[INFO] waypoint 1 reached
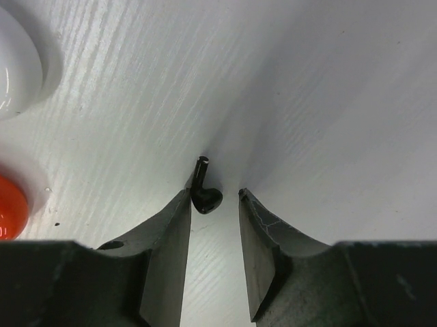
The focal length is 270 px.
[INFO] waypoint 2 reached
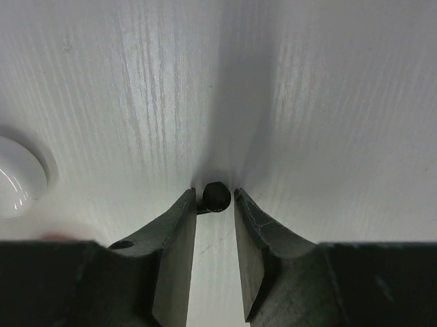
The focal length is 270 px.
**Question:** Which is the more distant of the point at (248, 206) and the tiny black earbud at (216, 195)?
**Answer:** The tiny black earbud at (216, 195).

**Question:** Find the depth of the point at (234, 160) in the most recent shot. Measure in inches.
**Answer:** 5.5 in.

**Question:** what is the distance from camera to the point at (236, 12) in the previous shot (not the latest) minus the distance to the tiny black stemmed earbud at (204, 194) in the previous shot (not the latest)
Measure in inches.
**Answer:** -1.6 in.

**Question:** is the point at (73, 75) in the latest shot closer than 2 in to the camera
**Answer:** No.

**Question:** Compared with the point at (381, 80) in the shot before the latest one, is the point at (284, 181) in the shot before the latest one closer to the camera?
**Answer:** No.

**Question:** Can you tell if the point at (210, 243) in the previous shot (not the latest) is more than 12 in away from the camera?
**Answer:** No.

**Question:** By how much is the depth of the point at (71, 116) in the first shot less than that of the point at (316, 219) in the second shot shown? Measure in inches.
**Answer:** 1.3 in.

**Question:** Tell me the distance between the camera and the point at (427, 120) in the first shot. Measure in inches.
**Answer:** 5.3 in.

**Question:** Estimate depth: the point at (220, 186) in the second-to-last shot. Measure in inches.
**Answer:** 5.9 in.

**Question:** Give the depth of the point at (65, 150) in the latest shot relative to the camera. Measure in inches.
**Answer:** 5.7 in.

